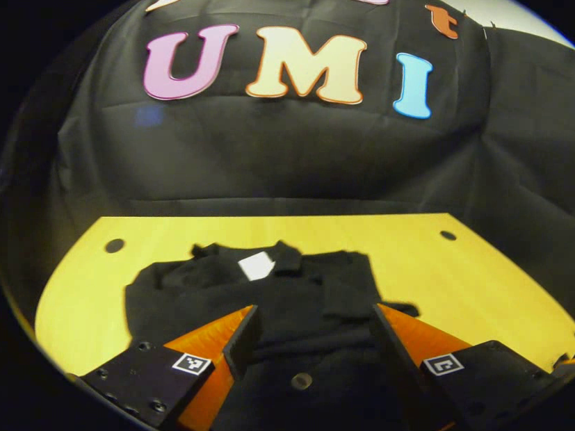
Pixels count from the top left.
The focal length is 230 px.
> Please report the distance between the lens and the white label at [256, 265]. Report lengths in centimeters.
About 34.5 centimeters.
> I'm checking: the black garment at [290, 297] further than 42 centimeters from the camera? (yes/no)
no
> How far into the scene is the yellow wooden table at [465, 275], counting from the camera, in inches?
Maybe 11.9 inches.
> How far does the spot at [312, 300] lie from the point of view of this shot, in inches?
10.8 inches or so.
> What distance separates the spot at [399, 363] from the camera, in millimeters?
That's 69 millimeters.
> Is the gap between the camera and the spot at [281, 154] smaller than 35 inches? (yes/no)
yes
